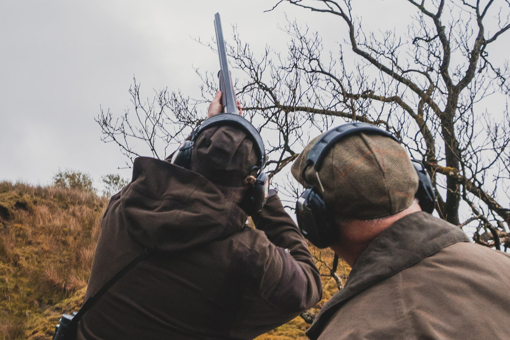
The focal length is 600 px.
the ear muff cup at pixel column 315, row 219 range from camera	1.06 metres
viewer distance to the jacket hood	1.22 metres
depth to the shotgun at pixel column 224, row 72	2.03 metres
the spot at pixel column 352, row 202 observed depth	1.00 metres
